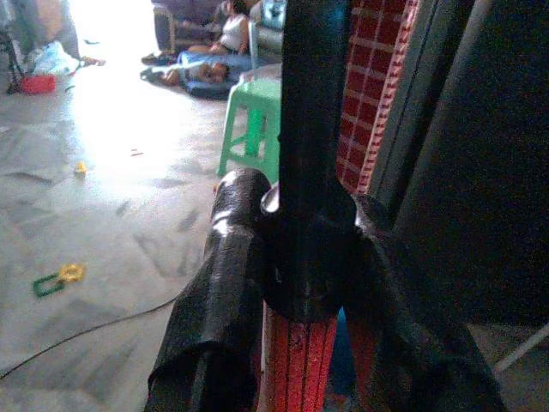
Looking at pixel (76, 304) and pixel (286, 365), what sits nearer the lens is pixel (286, 365).
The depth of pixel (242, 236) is 77 mm.
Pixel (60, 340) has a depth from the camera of 922 mm.
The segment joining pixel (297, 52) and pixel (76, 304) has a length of 1167 mm.
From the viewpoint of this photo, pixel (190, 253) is 1244 mm away.
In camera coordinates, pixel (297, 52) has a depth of 61 mm.
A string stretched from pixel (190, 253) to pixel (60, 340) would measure 457 mm.
